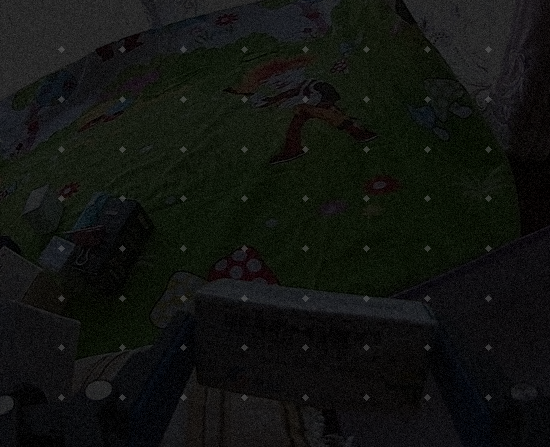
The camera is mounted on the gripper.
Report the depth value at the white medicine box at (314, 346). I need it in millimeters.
102
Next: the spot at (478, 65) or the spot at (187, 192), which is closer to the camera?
spot at (187, 192)
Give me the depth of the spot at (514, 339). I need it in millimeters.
296
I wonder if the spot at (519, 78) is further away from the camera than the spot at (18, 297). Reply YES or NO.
YES
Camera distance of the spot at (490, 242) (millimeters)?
265
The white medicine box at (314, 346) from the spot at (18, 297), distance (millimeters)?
307
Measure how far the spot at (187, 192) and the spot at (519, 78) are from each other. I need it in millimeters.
898
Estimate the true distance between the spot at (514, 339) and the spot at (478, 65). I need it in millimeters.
929
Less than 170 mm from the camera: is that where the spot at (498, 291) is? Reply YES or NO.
NO
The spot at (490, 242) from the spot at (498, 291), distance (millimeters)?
73
